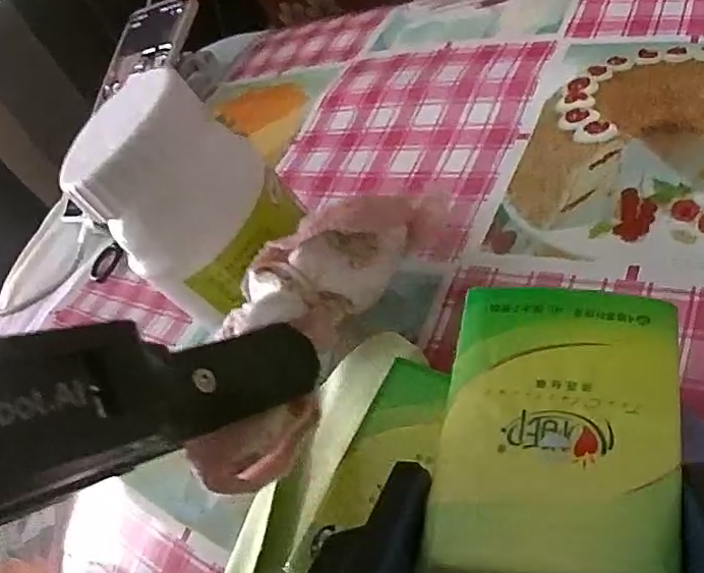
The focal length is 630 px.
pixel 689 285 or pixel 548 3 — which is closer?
pixel 689 285

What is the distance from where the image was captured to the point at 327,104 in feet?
1.043

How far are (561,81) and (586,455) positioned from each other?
0.181m

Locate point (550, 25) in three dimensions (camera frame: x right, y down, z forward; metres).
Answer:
(0.086, -0.123, 0.263)

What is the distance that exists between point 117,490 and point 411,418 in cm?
15.5

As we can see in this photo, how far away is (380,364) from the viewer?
19.5cm

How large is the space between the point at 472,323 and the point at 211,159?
104 millimetres

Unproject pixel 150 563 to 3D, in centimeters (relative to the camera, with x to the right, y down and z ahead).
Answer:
(-8.1, 9.7, 20.8)

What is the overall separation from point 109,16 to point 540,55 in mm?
512

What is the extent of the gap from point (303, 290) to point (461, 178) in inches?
3.93

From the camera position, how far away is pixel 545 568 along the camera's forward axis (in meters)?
0.093

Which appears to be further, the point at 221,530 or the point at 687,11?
the point at 687,11

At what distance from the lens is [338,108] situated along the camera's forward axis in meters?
0.309

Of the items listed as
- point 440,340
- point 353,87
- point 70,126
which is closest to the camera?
point 440,340

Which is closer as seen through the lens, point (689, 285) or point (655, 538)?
point (655, 538)

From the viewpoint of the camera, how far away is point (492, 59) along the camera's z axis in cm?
26.6

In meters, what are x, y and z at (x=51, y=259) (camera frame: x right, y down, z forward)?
(-0.216, -0.020, 0.407)

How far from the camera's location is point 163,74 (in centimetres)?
18.1

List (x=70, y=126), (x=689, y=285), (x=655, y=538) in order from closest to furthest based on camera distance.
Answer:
(x=655, y=538) < (x=689, y=285) < (x=70, y=126)

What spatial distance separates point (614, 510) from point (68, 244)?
39.9 cm

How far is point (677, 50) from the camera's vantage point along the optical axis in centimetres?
21.2

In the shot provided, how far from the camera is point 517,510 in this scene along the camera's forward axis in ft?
0.327

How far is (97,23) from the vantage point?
58.0 centimetres
